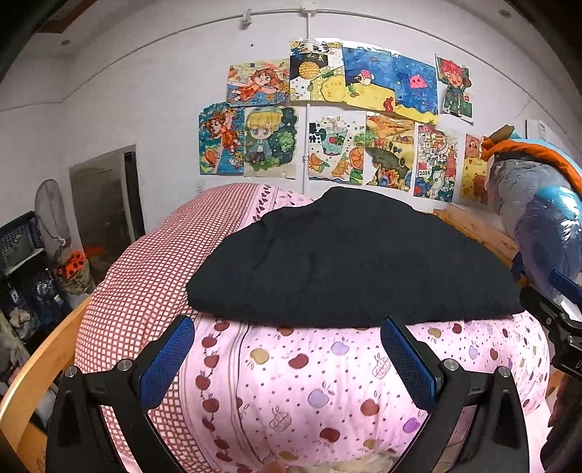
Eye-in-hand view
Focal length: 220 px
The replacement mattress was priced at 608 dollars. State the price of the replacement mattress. 608 dollars
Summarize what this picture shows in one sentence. A black cloth item lies spread out on a bed with pink patterned covers, with colorful cartoon pictures on the wall behind it.
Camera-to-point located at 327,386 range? 185 millimetres
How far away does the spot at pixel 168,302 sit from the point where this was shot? 305 millimetres
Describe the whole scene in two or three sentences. A bed with pink patterned covers and a wooden frame stands in a white-walled room, with a black cloth item laid out on top. Colorful cartoon pictures cover part of the back wall, and assorted belongings sit on both sides of the bed. Black and blue gripper fingers reach in from the bottom of the view.
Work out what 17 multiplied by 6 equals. 17 multiplied by 6 equals 102.
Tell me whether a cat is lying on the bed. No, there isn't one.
